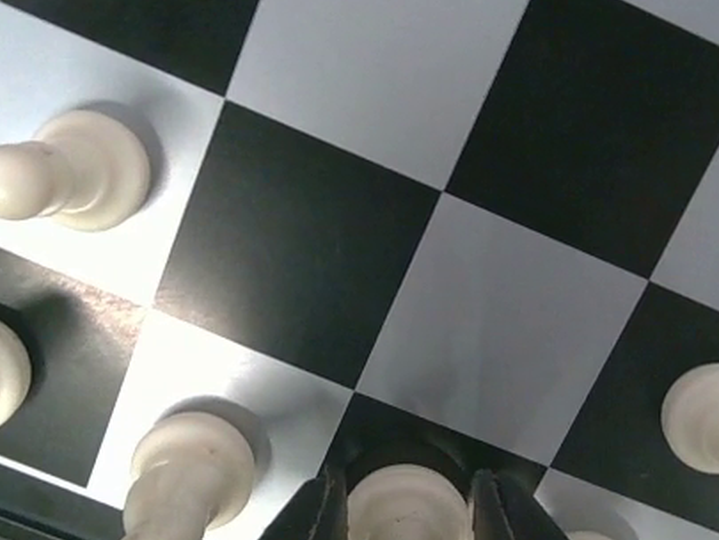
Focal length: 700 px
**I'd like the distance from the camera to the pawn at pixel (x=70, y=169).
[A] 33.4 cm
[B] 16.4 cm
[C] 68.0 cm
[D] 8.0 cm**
D

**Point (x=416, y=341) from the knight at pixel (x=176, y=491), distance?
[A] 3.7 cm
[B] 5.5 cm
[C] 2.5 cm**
A

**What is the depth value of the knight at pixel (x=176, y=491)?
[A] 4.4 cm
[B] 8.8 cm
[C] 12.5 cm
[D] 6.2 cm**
B

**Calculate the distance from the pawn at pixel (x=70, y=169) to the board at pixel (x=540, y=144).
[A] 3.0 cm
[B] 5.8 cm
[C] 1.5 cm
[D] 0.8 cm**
B

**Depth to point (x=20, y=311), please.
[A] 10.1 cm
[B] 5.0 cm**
A

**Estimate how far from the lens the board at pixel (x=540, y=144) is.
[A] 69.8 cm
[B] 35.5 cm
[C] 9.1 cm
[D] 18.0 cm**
C

